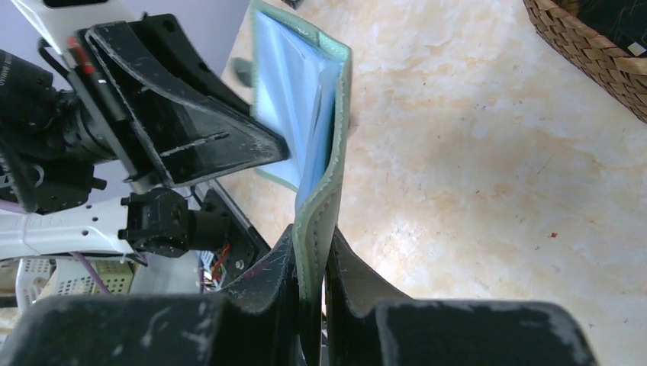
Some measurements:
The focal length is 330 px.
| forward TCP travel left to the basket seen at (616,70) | 8cm |
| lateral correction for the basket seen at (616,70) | right |
